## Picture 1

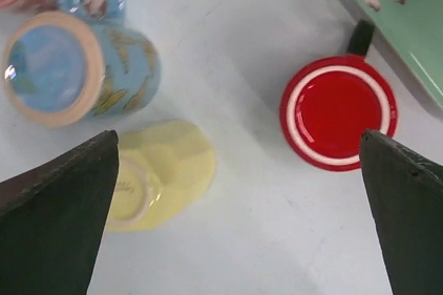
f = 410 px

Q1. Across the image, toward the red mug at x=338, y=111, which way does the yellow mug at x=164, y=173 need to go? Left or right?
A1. right

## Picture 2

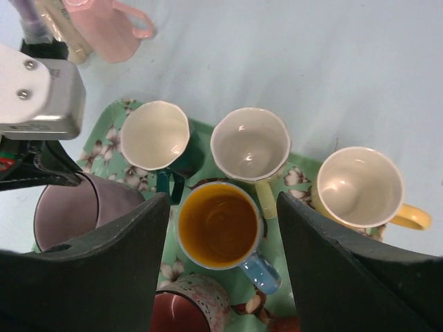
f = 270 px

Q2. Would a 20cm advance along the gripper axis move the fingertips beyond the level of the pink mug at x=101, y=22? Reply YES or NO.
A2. NO

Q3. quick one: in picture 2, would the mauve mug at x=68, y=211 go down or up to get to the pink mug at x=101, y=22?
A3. up

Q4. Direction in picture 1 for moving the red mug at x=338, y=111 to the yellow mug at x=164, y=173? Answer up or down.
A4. down

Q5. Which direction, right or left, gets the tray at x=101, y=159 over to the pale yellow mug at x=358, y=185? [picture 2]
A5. right

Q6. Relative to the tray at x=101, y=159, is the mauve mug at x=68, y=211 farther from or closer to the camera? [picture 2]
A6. closer

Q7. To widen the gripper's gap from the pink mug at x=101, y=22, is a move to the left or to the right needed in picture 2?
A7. right

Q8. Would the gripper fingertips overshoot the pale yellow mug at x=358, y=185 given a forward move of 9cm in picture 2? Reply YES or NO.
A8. NO

